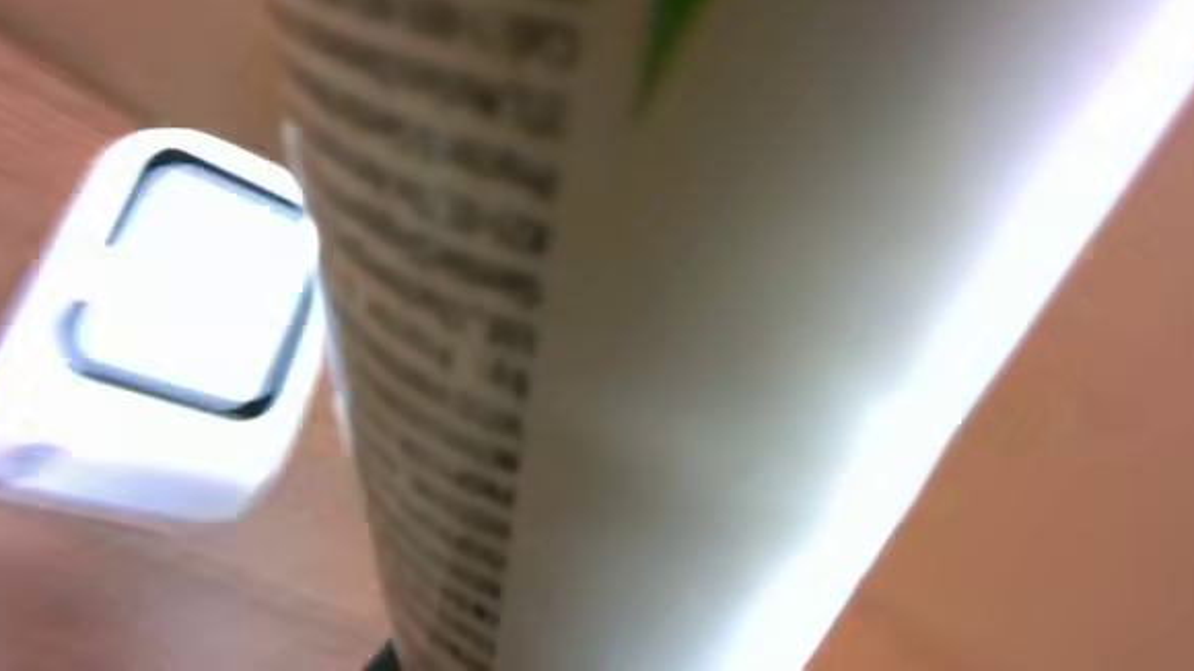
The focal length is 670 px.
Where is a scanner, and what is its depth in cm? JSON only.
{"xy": [165, 332], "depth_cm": 22.2}
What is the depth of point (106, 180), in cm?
21.9
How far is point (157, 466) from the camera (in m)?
0.224
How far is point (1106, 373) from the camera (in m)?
0.320
